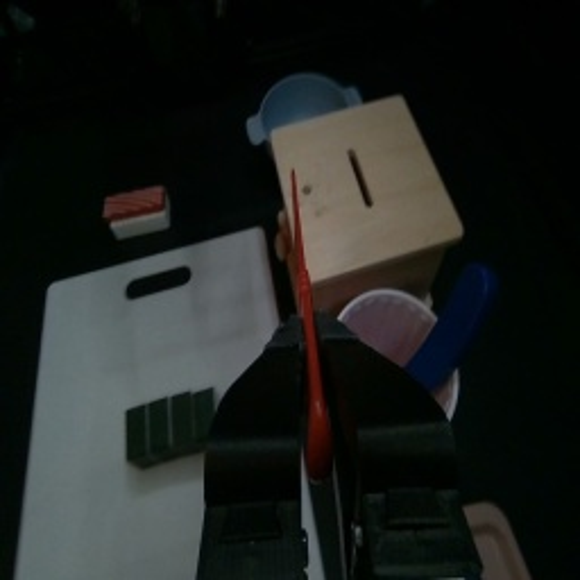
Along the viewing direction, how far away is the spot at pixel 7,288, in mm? 420
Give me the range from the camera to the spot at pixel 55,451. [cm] 33.9
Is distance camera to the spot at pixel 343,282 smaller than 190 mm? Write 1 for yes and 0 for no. 0
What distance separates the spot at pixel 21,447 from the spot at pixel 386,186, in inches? 15.8
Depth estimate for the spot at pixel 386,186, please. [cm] 34.0
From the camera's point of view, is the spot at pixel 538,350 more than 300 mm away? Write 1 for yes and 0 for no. 1
